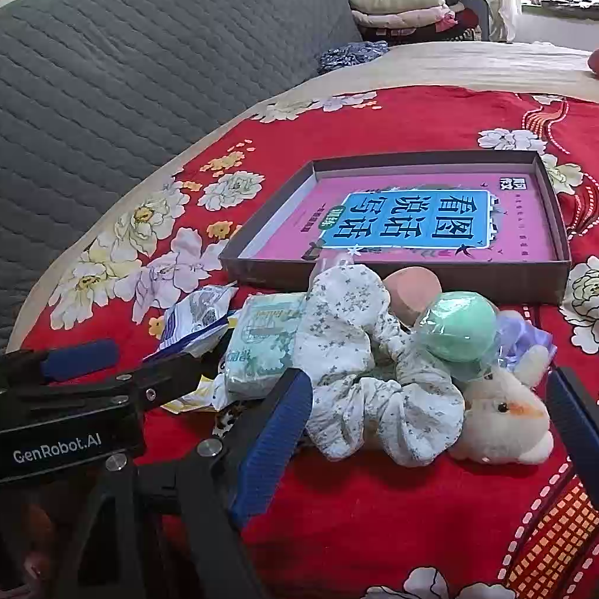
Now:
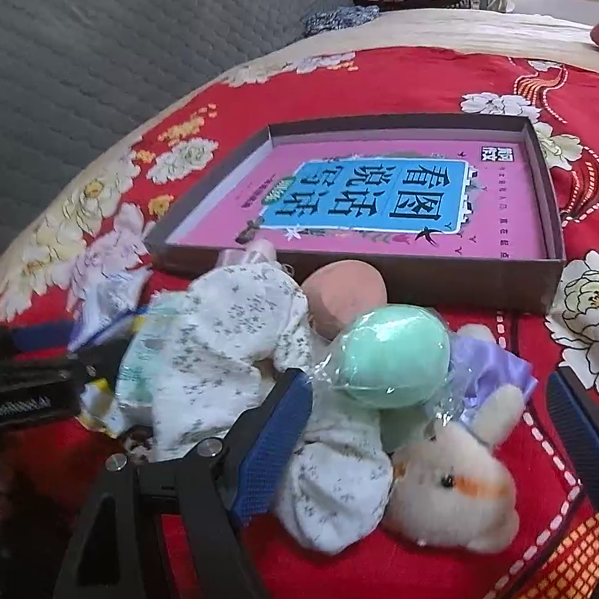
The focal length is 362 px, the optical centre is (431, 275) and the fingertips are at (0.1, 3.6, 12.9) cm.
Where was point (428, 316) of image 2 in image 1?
[481, 297]
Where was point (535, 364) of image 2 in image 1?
[554, 336]
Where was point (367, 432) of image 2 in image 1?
[444, 377]
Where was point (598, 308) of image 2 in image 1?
[598, 296]
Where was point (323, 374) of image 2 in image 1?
[412, 337]
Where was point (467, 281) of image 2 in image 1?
[500, 280]
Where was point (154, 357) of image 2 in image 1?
[262, 341]
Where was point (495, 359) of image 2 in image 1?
[526, 330]
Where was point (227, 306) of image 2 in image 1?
[342, 293]
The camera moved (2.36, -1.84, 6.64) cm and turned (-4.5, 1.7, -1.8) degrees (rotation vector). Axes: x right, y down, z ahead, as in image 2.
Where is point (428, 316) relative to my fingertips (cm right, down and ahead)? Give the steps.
Same point in image 1: (481, 297)
Lens distortion: small
With the camera's turn undone = (481, 297) rotated by (4.5, -1.7, 1.8) degrees = (470, 270)
Shift in y = 270 - 316 = -46 px
Pixels from centre = 270 - 275 = -5 px
Depth = (focal length * move down - pixels from centre * move ahead) / shift = (362 * (-1.84) - (-5) * 6.64) / (-46) = (-666.08 - (-33.2)) / (-46) = -632.88 / (-46) = 13.8 cm
Right of the camera = (x - centre x) * depth / focal length = (428 - 431) * 13.8 / 362 = -0.1 cm
Down from the camera = (y - centre y) * depth / focal length = (316 - 275) * 13.8 / 362 = 1.6 cm
From the fingertips = (right, down, depth) - fingertips = (-0.1, 1.6, 13.8) - (0.1, 3.6, 12.9) = (-0.2, -2.0, 0.9) cm
Between the fingers? maybe
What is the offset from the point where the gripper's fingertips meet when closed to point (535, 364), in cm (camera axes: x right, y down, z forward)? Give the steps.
Same point in image 1: (554, 336)
Lens distortion: small
With the camera's turn undone = (554, 336) rotated by (4.5, -1.7, 1.8) degrees = (539, 310)
Shift in y = 310 - 364 = -54 px
Pixels from centre = 310 - 275 = 35 px
Depth = (focal length * move down - pixels from centre * move ahead) / shift = (362 * (-1.84) - 35 * 6.64) / (-54) = (-666.08 - 232.4) / (-54) = -898.48 / (-54) = 16.6 cm
Right of the camera ~ 5.0 cm
Down from the camera ~ 4.3 cm
From the fingertips = (right, down, depth) - fingertips = (5.0, 4.3, 16.6) - (0.1, 3.6, 12.9) = (4.9, 0.7, 3.7) cm
Between the fingers? no
